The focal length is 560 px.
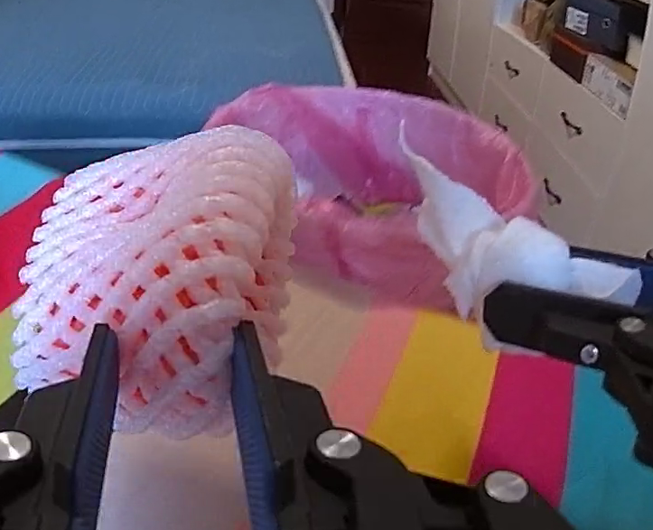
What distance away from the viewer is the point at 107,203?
13.5 cm

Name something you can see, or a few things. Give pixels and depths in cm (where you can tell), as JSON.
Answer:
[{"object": "striped tablecloth", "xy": [431, 406], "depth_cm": 23.1}, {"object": "tissue", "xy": [485, 243], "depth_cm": 17.6}, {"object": "pink foam fruit net", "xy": [160, 279]}]

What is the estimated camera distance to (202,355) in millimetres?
114

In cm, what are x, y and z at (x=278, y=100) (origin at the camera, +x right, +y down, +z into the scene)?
(-3.5, -13.0, 42.7)

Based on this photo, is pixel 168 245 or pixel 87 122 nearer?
pixel 168 245

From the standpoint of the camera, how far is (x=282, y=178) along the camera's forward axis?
5.95 inches

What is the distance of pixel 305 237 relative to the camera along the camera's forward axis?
28.8cm

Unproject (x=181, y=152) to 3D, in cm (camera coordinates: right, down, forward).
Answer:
(-4.0, -3.1, 14.8)

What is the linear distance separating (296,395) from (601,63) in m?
1.44

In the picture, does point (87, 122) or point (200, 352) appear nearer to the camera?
point (200, 352)

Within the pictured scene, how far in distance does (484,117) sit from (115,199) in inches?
82.48

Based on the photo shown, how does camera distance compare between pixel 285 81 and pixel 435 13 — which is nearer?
pixel 285 81

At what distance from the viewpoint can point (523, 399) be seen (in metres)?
0.24

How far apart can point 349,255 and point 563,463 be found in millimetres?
149

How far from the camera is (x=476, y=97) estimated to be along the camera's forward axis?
212.4 cm

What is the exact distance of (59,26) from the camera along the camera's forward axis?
42.70 inches

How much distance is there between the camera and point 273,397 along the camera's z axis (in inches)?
3.74

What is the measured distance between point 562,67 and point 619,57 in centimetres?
20.1
